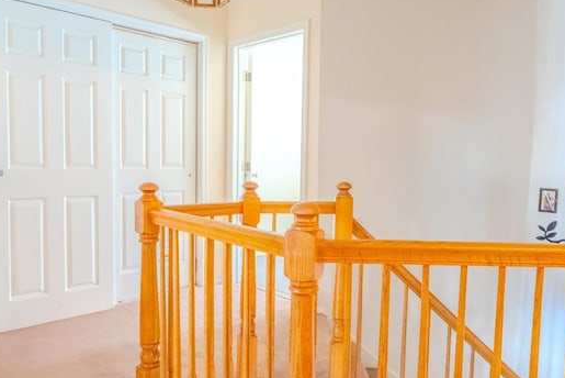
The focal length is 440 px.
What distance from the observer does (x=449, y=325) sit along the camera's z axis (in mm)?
2020

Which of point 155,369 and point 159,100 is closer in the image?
point 155,369

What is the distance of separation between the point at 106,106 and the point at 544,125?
2.92m

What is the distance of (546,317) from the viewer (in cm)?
283

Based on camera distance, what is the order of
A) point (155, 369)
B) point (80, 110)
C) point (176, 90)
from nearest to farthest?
point (155, 369), point (80, 110), point (176, 90)

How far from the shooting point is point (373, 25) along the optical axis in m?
2.96

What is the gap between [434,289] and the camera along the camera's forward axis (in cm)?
300

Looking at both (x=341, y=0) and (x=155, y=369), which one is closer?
(x=155, y=369)

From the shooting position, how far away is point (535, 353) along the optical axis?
1.14m

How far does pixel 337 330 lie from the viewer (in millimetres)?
1412

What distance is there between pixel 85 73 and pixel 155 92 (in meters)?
0.52

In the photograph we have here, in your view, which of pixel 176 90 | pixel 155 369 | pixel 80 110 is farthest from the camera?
pixel 176 90

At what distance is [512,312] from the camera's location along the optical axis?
117 inches

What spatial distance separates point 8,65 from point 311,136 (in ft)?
6.00

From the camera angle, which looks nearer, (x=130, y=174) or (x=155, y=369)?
(x=155, y=369)

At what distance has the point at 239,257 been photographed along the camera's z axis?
3.56 meters

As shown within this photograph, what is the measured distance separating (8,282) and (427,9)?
3121 mm

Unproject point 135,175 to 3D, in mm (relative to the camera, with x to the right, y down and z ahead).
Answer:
(-1045, -97, 3169)

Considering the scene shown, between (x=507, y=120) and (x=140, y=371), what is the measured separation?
8.82 ft

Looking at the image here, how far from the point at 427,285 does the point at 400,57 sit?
7.23ft

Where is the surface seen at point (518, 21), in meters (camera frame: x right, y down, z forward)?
(1.59, -1.13, 2.90)

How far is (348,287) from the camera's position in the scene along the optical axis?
1.18 meters

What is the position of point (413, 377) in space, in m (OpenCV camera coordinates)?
(0.92, 1.32, 3.02)
